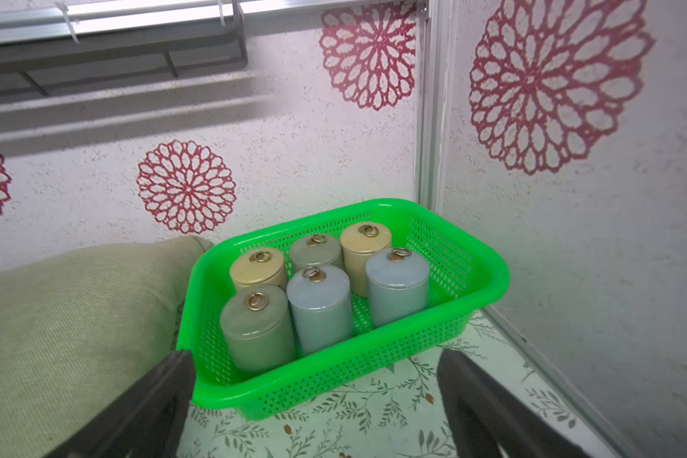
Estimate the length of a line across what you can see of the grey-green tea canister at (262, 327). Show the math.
Real size ≈ 7.2 cm
Edge pixels: (225, 337), (290, 320)
Size in the image = sqrt((290 - 225)^2 + (337 - 320)^2) = 67 px
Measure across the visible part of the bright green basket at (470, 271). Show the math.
Real size ≈ 24.6 cm
Edge pixels: (300, 219), (367, 373)
Size in the image = sqrt((367 - 300)^2 + (373 - 219)^2) = 168 px
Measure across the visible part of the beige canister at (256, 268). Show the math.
Real size ≈ 8.3 cm
Edge pixels: (230, 269), (286, 268)
Size in the image = sqrt((286 - 230)^2 + (269 - 268)^2) = 56 px
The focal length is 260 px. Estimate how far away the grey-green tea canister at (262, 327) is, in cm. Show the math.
Depth = focal length * real size / size in the image = 260 * 7.2 / 67 = 27.9 cm
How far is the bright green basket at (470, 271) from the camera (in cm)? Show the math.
Depth = focal length * real size / size in the image = 260 * 24.6 / 168 = 38.1 cm
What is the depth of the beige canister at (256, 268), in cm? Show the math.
Depth = focal length * real size / size in the image = 260 * 8.3 / 56 = 38.5 cm
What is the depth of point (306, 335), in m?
0.322
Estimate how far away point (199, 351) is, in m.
0.278
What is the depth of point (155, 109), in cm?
44.6
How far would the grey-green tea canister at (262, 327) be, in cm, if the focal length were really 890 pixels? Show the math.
Depth = focal length * real size / size in the image = 890 * 7.2 / 67 = 95.6 cm
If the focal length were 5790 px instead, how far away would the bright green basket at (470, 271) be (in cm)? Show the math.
Depth = focal length * real size / size in the image = 5790 * 24.6 / 168 = 847.8 cm
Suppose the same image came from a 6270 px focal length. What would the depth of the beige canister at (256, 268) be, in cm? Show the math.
Depth = focal length * real size / size in the image = 6270 * 8.3 / 56 = 929.3 cm
